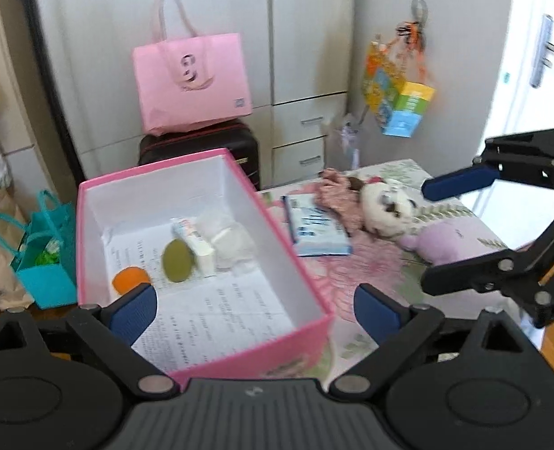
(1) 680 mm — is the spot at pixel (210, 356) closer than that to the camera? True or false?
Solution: True.
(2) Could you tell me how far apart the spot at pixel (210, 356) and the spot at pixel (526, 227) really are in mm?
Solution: ~1503 mm.
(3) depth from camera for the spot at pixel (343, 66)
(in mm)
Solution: ~1198 mm.
